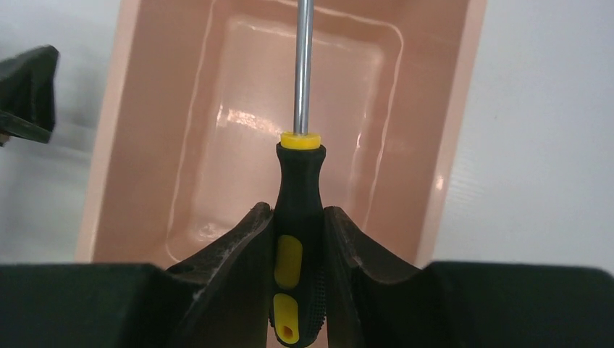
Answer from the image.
Say the depth of the screwdriver at <299, 174>. 124 mm
how far away is the salmon-pink bin at <137, 146> from the screwdriver at <299, 174> 141 mm
Say which is nearer to the lens: the salmon-pink bin at <137, 146> or pixel <60, 241>. The salmon-pink bin at <137, 146>
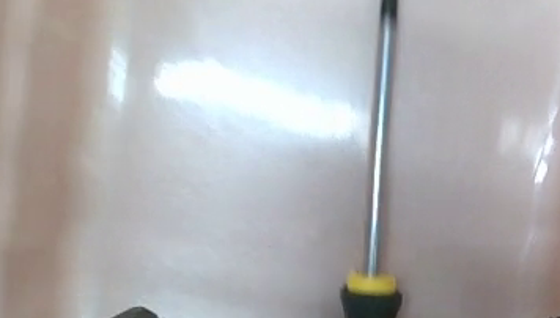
Say the depth of pixel <38, 274>. 241 mm
how far away is pixel <513, 230> from pixel <27, 287> 170 mm
